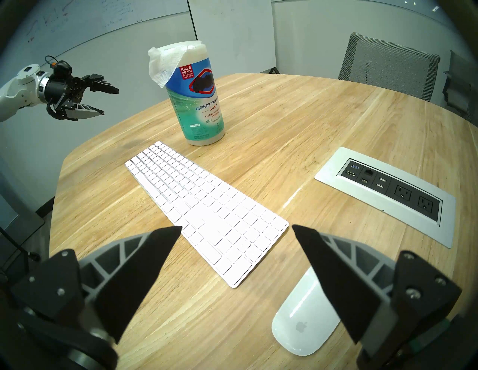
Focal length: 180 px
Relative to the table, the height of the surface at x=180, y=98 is 12.7 cm.
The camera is 23.7 cm above the table.
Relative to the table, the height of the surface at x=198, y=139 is 2.5 cm.
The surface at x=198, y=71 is 16.6 cm above the table.
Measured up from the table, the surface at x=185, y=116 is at 8.5 cm.
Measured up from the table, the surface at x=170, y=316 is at 0.0 cm.
